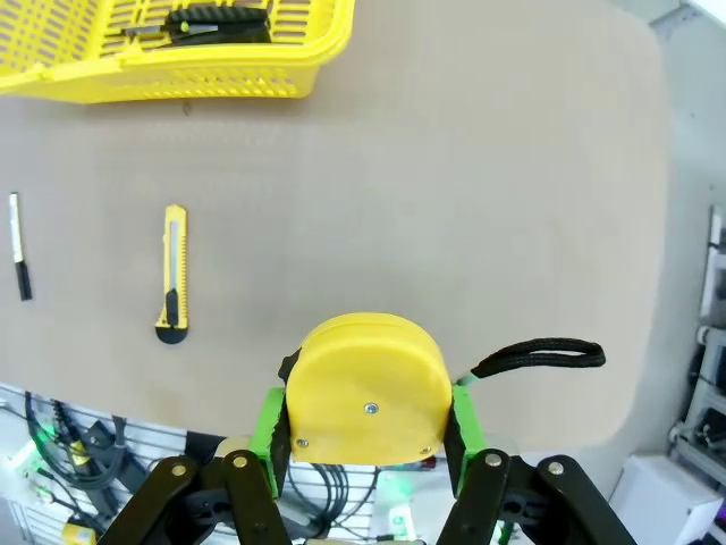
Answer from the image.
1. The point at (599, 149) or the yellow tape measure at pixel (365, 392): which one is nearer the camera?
the yellow tape measure at pixel (365, 392)
